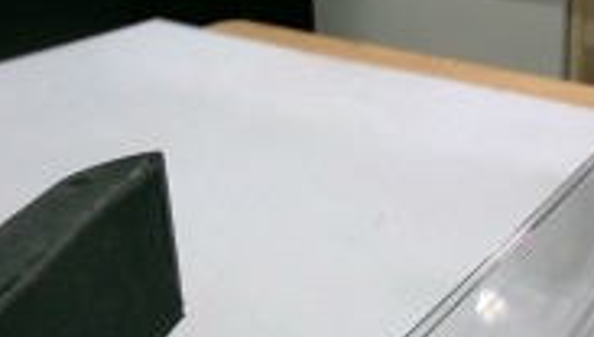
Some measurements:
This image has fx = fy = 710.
How far do you reckon the spot at (280,170) is from the spot at (280,293) (centimeters)?

Roughly 12.2 cm.

How far do you reckon the spot at (86,124) is from the spot at (365,189) (centimeters)?

Roughly 22.5 cm.

How far do you reckon the spot at (105,11) is from the spot at (170,4) (centimeters)?

Roughly 16.1 cm.

depth of the spot at (365,189)
I need it in centimeters.

Maybe 39.3 cm.

